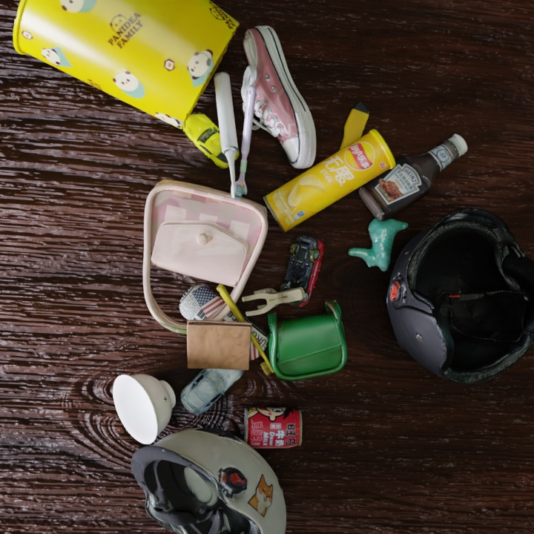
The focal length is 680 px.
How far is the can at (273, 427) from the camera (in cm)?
113.2
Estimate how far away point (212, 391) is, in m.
1.115
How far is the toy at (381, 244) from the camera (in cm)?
115.5
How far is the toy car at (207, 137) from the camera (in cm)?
111.0
